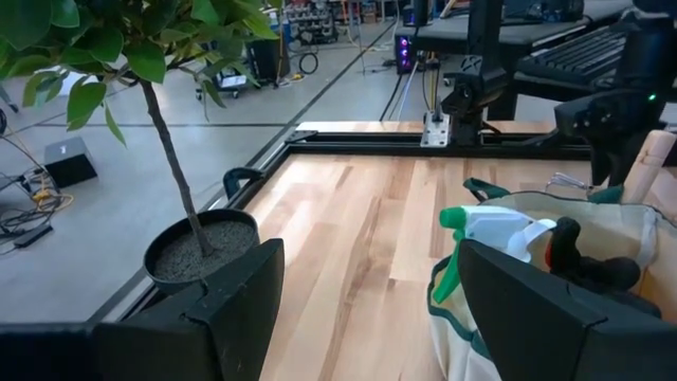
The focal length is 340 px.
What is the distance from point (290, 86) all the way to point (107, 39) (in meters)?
4.407

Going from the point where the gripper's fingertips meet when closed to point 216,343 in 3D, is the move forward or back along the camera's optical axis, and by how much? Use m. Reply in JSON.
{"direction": "back", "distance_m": 0.047}

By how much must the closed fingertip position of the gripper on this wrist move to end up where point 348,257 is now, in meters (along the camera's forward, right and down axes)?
(0.354, -0.001, 0.067)

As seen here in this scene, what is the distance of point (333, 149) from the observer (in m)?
0.728

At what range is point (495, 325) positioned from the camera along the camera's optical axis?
8.5 cm

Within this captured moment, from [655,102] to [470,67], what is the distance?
0.250 meters

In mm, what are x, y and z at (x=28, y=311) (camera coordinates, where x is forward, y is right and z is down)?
(1646, -1521, 573)

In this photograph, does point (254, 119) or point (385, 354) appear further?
point (254, 119)

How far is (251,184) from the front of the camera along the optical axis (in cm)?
63.1

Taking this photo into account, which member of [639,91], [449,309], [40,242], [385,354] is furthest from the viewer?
[40,242]

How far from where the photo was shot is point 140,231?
2.101 metres

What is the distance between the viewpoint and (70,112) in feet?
0.744

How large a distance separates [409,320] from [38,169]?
11.519ft

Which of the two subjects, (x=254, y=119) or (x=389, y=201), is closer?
(x=389, y=201)

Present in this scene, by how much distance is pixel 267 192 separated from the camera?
24.84 inches

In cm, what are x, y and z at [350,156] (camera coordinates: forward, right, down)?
(71.2, 1.9, -7.8)

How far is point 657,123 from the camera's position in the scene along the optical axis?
1.270 ft

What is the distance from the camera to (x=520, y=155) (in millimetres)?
624

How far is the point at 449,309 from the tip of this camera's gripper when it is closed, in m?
0.169

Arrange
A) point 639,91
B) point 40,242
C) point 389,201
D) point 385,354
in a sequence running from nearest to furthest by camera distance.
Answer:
1. point 385,354
2. point 639,91
3. point 389,201
4. point 40,242

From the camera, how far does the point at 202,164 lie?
278.4 centimetres

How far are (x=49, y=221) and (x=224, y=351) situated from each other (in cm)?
299.1

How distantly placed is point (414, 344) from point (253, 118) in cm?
348.4

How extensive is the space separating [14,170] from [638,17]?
3.927 metres

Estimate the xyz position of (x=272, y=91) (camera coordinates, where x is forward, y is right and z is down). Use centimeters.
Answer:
(429.7, -86.8, -128.1)

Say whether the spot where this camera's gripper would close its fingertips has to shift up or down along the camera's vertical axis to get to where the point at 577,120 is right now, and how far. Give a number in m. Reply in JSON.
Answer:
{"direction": "up", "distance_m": 0.105}

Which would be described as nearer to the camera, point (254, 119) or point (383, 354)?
point (383, 354)
